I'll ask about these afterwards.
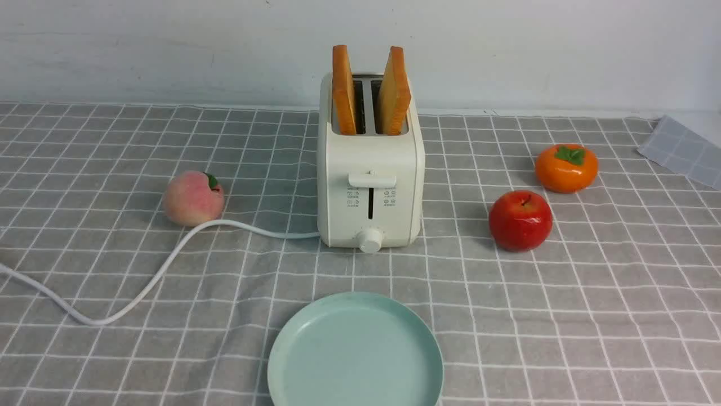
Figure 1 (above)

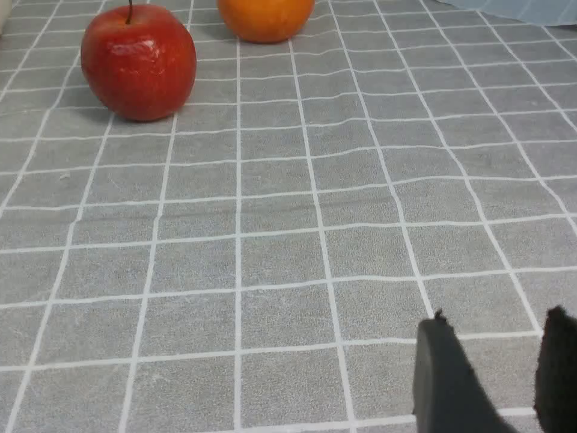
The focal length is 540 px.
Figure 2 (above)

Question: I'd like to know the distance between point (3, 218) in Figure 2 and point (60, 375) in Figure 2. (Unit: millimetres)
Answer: ~129 mm

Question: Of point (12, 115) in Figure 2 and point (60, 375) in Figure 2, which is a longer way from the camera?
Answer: My answer is point (12, 115) in Figure 2.

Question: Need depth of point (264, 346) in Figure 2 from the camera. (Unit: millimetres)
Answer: I'd say 256 mm.

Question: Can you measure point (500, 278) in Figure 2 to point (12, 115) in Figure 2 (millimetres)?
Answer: Roughly 365 mm in a straight line.

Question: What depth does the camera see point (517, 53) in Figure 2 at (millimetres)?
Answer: Approximately 477 mm.

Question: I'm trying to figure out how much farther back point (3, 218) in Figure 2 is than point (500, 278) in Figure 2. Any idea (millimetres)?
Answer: It's 46 mm deeper.

